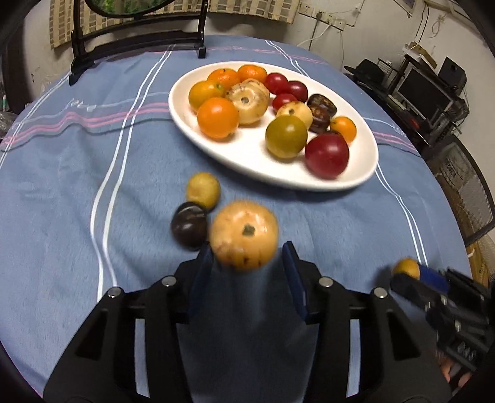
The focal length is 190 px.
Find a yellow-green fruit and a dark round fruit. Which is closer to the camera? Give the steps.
Yellow-green fruit: at (203, 186), depth ≈ 12.8 cm
Dark round fruit: at (189, 223), depth ≈ 10.6 cm
Depths: 10.6 < 12.8
Closer: dark round fruit
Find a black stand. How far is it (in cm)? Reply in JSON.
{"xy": [196, 38], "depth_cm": 33.8}
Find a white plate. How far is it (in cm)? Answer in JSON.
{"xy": [246, 154], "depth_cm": 17.4}
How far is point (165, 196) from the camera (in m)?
0.140
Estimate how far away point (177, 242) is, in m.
0.111
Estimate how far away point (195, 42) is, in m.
0.350
